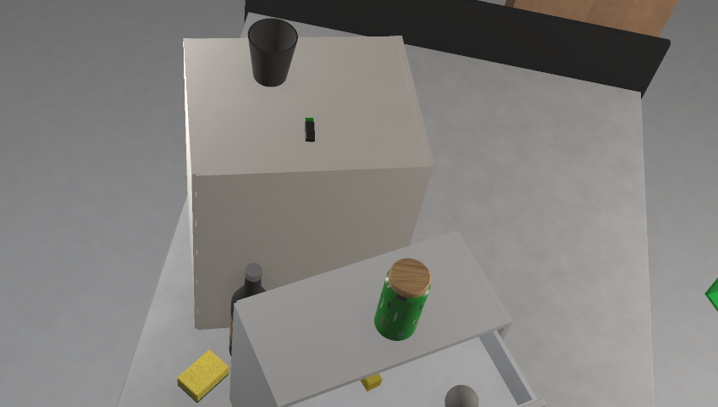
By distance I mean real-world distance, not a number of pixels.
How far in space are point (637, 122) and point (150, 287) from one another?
1.59 meters

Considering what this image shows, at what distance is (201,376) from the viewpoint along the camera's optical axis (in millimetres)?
1837

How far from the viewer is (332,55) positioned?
1.73 metres

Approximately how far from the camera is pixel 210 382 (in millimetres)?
1832

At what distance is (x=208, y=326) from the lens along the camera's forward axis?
1926 millimetres

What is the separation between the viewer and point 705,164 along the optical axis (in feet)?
12.05

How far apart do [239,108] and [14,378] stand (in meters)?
1.58

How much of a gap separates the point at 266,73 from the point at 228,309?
0.52m

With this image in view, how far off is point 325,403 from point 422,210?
727 mm

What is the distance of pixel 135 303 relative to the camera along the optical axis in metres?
2.99

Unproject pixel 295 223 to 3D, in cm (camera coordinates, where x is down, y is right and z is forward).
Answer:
(3.5, -11.4, 167.6)

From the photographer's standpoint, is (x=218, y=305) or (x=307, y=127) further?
(x=218, y=305)

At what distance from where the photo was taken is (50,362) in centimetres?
283.4

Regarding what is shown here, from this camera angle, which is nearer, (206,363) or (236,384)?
(236,384)

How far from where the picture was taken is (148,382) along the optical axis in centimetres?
185.0

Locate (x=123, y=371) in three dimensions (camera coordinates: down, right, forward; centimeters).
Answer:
(50.8, -71.2, 284.6)

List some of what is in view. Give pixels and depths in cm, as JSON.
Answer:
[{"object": "plug", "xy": [309, 130], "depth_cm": 160.2}, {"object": "sponge", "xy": [202, 376], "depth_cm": 183.8}]

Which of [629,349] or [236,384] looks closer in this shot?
[236,384]
